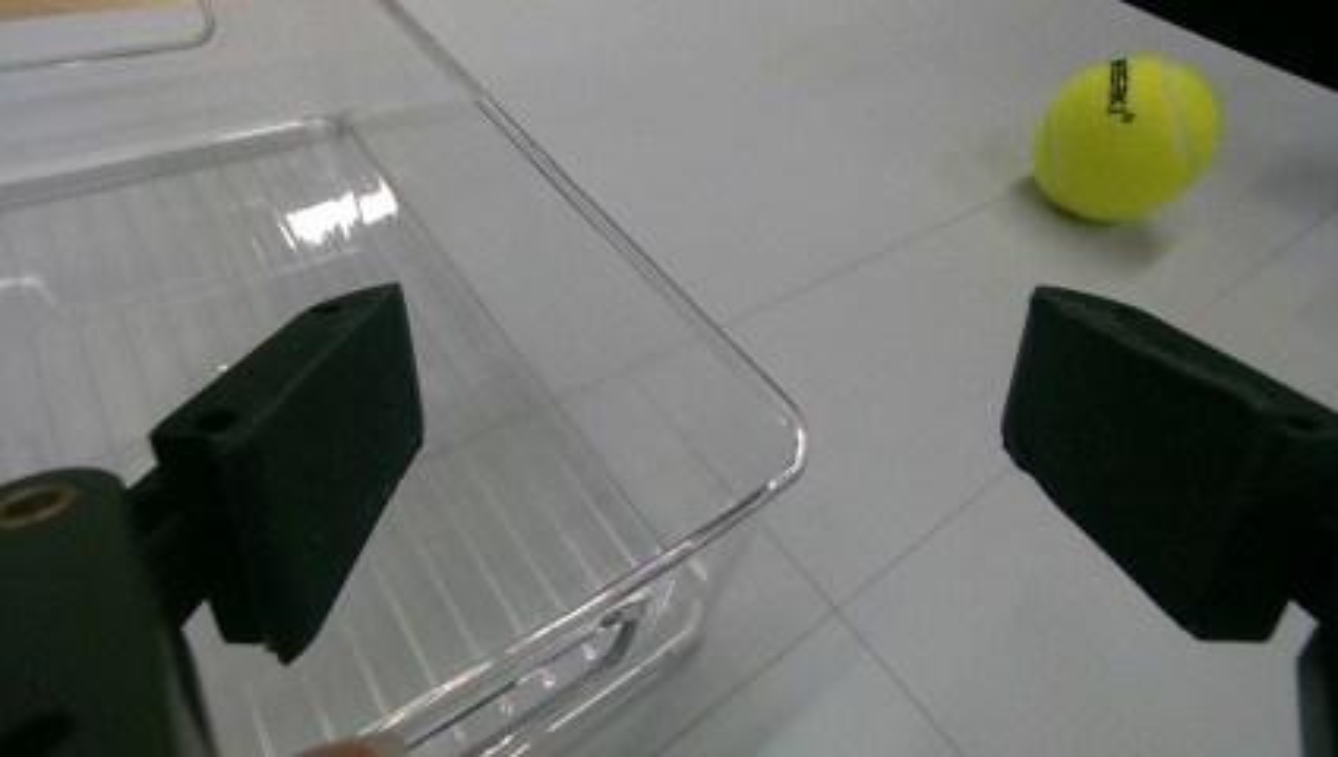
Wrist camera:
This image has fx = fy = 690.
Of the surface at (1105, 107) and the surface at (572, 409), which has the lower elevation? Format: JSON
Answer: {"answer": "surface at (572, 409)"}
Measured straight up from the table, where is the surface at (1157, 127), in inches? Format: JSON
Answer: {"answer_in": 2.0}
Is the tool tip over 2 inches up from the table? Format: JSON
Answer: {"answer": true}
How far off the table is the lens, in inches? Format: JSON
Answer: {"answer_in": 6.1}
